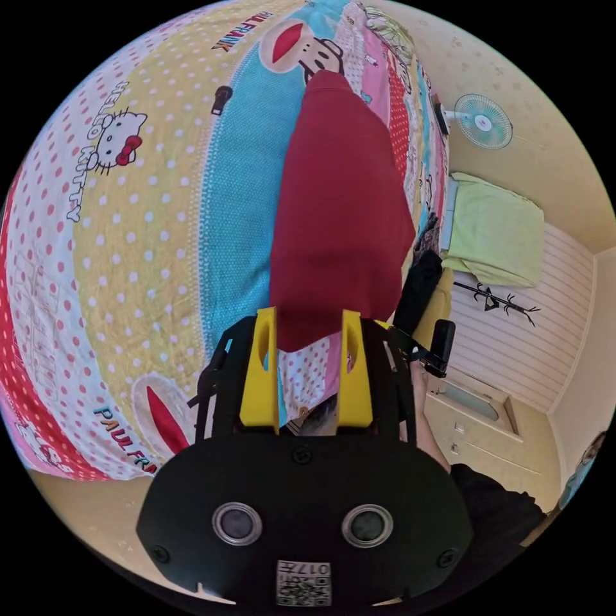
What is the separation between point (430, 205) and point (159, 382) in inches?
35.84

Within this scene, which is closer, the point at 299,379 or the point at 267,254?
the point at 267,254

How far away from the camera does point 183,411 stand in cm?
15.3

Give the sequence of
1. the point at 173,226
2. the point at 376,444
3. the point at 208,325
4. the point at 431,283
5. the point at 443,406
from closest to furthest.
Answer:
the point at 376,444 → the point at 173,226 → the point at 208,325 → the point at 431,283 → the point at 443,406

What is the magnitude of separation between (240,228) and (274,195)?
52mm

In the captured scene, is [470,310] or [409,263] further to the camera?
[470,310]

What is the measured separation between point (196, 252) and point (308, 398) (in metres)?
0.31

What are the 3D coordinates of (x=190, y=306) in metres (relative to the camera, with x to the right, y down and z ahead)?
(-0.105, -0.007, 0.138)

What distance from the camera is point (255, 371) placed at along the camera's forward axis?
3.12 inches

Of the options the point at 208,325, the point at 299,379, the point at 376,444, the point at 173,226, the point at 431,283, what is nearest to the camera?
the point at 376,444

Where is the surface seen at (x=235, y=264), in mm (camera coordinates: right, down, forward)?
(-72, -48, 159)

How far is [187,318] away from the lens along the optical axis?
0.14 metres

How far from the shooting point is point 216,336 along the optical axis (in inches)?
6.53

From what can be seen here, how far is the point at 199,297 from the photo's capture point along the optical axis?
142mm

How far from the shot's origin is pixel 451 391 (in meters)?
1.52

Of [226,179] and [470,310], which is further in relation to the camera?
[470,310]

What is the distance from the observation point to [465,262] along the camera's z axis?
137.0 cm

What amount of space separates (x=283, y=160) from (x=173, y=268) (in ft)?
0.52

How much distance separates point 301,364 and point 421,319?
1.545 feet

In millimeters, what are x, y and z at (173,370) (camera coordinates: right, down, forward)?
(-132, 53, 138)

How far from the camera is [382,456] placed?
0.04 metres

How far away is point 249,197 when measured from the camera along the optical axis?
0.14m

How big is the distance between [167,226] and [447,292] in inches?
28.19
